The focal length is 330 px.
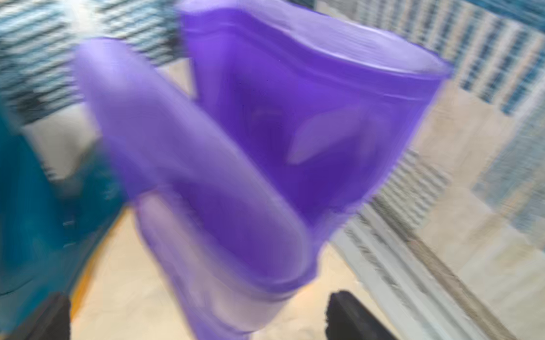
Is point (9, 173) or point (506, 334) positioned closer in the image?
point (9, 173)

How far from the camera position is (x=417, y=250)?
45.1 cm

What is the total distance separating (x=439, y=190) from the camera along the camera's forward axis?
0.370m

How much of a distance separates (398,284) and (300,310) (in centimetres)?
11.8

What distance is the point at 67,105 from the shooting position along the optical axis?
15.00 inches

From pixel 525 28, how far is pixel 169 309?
371 mm

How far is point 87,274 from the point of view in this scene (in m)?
0.359

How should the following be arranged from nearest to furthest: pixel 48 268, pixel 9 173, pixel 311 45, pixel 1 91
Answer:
1. pixel 311 45
2. pixel 9 173
3. pixel 48 268
4. pixel 1 91

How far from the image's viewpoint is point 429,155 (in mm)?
359

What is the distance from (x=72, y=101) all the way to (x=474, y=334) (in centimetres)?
51.2

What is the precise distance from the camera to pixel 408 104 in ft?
0.601

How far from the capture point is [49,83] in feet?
1.148

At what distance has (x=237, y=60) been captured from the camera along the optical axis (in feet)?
0.768

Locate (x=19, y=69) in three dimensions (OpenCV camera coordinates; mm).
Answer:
(-293, -108, 321)

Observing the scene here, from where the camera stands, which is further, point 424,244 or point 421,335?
point 424,244

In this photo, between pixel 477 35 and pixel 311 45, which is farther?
pixel 477 35

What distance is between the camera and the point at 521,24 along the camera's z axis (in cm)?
23.4

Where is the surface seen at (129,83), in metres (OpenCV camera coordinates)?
(-0.076, -0.042, 0.159)

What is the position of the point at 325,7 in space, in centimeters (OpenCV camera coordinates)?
(5.6, -16.9, 36.8)

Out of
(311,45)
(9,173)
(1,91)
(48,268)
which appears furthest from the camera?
(1,91)

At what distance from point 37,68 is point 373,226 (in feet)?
1.506

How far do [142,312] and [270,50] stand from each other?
0.300 metres

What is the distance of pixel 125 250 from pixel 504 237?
0.378 m
